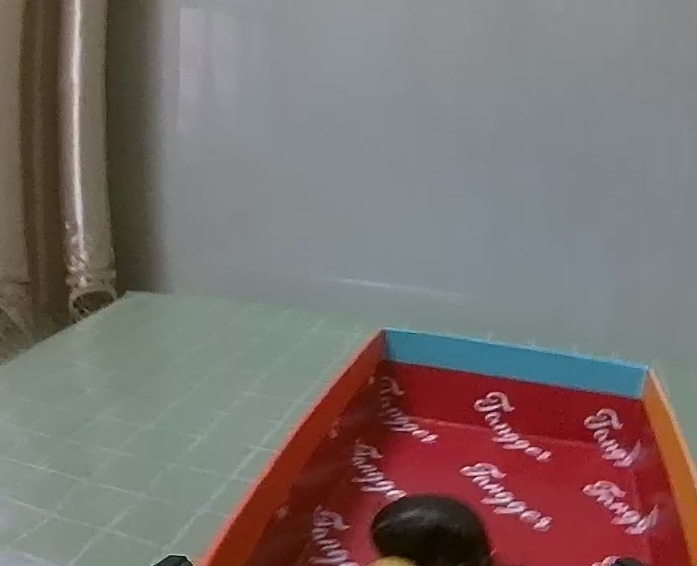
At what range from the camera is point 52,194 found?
65.2 cm

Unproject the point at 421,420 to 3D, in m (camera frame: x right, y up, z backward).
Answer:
(0.045, -0.085, -0.376)

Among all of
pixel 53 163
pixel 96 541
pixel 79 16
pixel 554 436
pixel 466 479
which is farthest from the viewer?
pixel 53 163

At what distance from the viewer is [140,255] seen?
2.363ft

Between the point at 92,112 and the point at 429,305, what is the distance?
422 mm

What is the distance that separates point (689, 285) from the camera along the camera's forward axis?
0.523 m

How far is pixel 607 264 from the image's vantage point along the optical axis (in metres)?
0.548

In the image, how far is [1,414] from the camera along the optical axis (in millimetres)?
373

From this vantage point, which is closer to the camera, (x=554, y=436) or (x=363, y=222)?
(x=554, y=436)

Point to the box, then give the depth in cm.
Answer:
[679,459], 23.7 cm

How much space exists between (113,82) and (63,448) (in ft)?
1.641

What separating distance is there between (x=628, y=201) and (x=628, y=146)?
0.052 metres

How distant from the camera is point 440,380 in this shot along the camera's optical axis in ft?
1.211

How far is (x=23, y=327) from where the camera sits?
2.036 feet

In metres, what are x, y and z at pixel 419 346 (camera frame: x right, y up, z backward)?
(0.042, -0.038, -0.369)

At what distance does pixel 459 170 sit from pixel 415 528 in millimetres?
422

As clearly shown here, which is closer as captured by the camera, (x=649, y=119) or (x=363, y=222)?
(x=649, y=119)

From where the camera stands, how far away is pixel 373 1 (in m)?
0.571
